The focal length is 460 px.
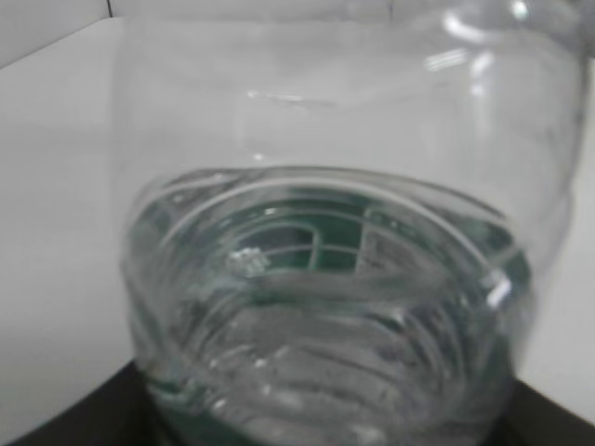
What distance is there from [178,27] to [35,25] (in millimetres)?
169

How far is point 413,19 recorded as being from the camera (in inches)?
23.67

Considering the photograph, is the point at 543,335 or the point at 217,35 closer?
the point at 543,335

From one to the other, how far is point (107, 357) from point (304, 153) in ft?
0.606

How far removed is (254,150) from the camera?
0.311 m

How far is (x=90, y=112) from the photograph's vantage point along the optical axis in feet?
1.192

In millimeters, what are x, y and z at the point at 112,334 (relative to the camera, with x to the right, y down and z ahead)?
(-70, 48, 175)

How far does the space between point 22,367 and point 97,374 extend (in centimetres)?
2.7

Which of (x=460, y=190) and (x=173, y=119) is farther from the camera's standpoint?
(x=173, y=119)

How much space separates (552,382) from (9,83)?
18.53 inches

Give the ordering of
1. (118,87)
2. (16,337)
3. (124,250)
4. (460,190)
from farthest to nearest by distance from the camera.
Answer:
1. (118,87)
2. (460,190)
3. (124,250)
4. (16,337)

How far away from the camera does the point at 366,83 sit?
42.0 centimetres

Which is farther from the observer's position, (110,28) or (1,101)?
(110,28)

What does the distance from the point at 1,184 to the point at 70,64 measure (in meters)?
0.248

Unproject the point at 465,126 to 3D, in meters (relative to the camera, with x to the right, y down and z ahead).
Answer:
(0.127, -0.061, 0.347)

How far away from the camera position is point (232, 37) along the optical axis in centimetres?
57.0

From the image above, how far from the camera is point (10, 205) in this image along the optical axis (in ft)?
0.819

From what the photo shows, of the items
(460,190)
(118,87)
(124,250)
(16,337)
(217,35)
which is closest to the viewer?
(16,337)

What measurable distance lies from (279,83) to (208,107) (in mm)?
80

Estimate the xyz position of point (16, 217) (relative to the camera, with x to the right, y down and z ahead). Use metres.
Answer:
(-0.146, 0.005, 0.240)

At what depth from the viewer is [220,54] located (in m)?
0.494

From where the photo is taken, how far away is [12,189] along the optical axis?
0.265 m

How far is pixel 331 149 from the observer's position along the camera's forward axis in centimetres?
31.5
